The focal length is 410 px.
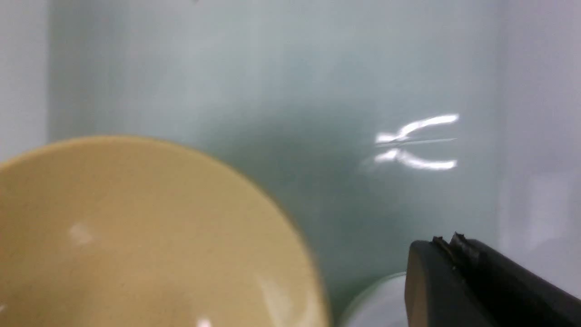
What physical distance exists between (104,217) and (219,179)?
0.081 m

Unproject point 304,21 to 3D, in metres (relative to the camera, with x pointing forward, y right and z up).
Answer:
(0.329, 0.010, 0.118)

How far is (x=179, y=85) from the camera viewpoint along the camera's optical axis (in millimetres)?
333

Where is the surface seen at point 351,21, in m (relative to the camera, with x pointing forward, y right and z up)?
(0.326, 0.047, 0.116)

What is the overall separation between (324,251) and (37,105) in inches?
10.32

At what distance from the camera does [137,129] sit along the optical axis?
333 mm

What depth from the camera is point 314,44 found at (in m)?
0.328

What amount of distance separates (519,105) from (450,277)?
26.7 centimetres

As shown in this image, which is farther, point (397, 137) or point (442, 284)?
point (397, 137)

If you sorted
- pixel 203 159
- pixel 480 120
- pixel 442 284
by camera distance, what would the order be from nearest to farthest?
pixel 442 284, pixel 203 159, pixel 480 120

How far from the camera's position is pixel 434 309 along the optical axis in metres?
0.089

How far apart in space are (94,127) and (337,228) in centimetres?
21.2

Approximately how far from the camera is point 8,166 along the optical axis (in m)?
0.215

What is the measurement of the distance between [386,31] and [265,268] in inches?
8.27

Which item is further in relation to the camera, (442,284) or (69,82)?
(69,82)

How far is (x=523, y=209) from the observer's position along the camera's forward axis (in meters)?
0.306

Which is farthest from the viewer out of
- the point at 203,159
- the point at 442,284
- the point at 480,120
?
the point at 480,120

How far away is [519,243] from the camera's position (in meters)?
0.303

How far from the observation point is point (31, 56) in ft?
1.114

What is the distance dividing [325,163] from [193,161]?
0.135 meters

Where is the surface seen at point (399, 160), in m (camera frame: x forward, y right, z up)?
(0.320, 0.084, 0.006)

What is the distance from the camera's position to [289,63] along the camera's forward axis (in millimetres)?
329
